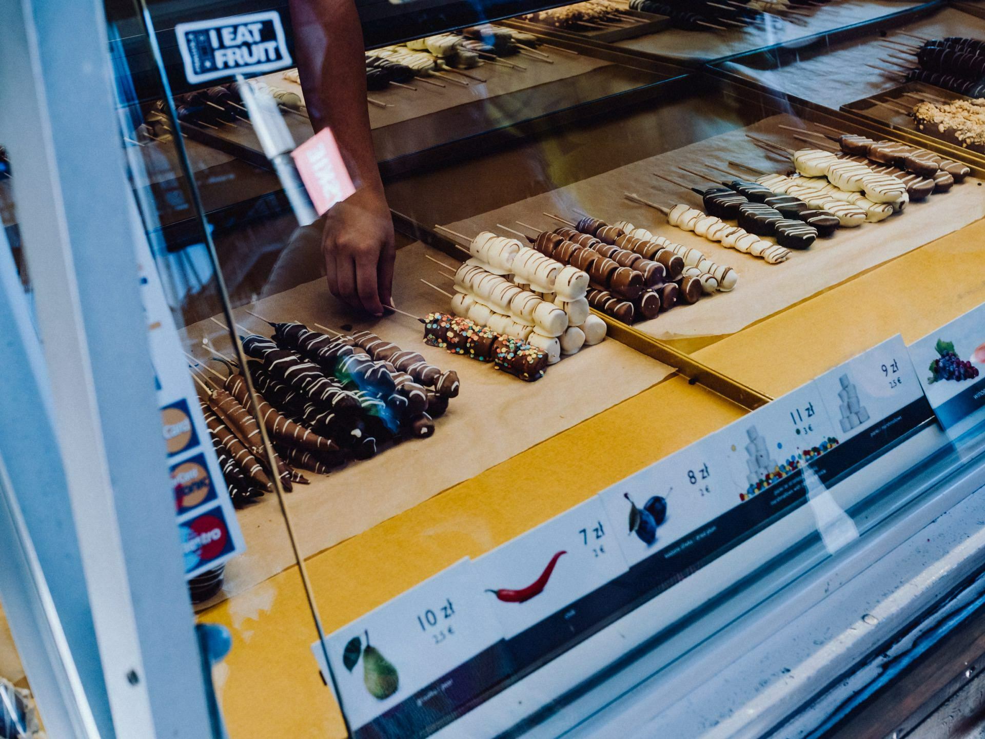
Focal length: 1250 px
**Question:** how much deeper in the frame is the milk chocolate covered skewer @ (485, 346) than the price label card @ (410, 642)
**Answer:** about 42 centimeters

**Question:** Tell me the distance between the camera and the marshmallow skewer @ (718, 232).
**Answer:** about 160 centimeters

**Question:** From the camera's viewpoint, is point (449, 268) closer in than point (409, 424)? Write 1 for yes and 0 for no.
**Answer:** 0

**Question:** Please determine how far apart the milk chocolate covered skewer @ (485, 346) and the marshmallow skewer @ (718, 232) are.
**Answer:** about 43 centimeters

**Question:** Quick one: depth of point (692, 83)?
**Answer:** about 183 centimeters

